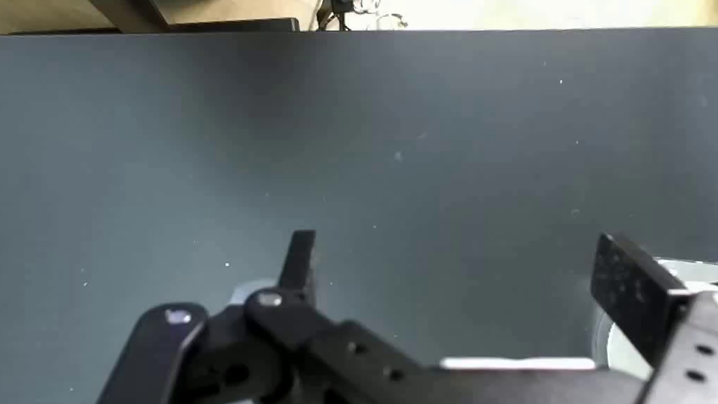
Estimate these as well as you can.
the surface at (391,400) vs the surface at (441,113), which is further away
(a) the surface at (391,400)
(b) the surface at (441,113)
(b)
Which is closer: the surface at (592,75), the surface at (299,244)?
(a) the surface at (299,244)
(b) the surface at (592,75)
(a)
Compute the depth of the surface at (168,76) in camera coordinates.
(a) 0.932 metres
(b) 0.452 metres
(b)
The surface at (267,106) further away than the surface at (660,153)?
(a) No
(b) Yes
(a)
